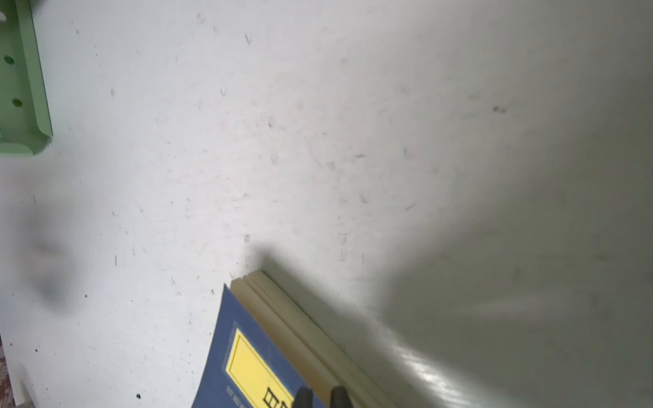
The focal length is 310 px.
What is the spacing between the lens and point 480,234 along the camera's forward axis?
0.297 ft

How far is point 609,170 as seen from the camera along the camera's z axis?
0.075 m

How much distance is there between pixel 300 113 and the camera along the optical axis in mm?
118

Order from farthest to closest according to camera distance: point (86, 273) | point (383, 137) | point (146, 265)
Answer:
point (86, 273)
point (146, 265)
point (383, 137)

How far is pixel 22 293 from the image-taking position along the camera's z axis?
35.5cm

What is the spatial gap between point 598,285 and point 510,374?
1.32 inches

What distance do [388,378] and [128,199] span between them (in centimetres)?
18.2

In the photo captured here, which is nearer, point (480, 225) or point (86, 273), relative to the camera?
point (480, 225)

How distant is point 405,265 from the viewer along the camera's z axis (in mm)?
103

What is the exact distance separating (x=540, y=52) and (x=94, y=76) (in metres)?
0.241

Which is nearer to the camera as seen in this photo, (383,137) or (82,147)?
(383,137)

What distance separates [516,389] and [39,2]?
0.370m

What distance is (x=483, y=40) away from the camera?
0.086 meters

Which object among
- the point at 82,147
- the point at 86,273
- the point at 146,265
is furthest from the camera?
the point at 86,273

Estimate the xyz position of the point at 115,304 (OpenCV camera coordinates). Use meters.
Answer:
(-0.156, 0.071, 0.221)

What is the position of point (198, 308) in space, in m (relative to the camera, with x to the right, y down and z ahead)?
(-0.071, 0.054, 0.166)

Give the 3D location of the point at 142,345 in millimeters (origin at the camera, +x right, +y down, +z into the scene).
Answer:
(-127, 92, 205)

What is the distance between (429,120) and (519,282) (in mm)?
50

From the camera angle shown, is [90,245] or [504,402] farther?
[90,245]

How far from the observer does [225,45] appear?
0.446 feet

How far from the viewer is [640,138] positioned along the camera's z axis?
0.236 ft

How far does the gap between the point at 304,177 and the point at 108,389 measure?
0.269m

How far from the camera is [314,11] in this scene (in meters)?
0.112
